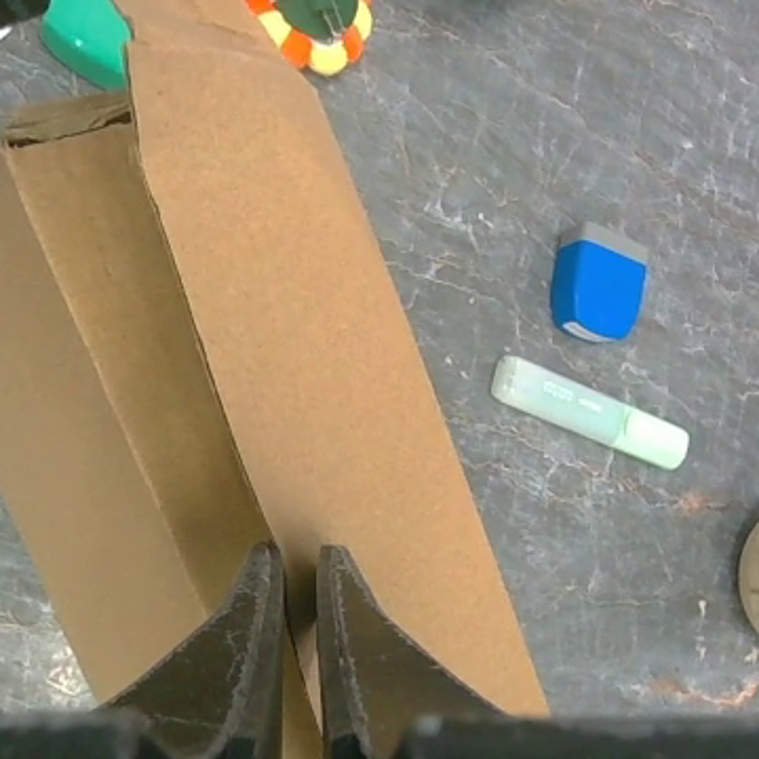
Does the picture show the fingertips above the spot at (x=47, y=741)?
Yes.

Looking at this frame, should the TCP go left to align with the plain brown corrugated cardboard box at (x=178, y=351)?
Yes.

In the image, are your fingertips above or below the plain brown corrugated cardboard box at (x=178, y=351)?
Below.

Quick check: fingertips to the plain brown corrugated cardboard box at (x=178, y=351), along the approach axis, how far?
Approx. 3.2 cm.

